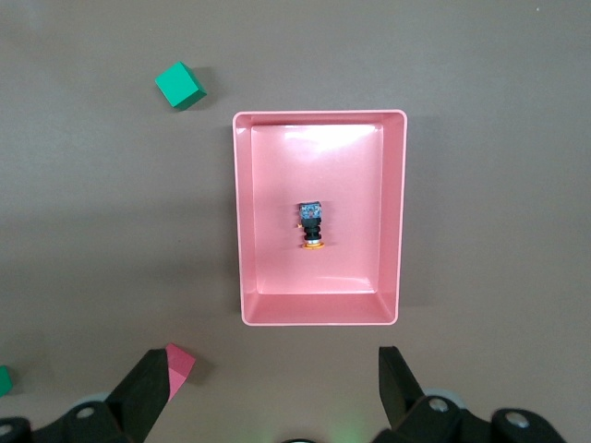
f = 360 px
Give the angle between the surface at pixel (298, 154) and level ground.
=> 1 degree
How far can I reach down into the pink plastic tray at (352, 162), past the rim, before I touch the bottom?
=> 9.2 cm
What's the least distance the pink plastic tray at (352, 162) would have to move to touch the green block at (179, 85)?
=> 7.0 cm
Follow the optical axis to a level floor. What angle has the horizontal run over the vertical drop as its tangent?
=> 12 degrees
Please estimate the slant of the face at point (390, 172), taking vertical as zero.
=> 4 degrees
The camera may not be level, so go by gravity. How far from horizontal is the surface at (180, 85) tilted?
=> 1 degree
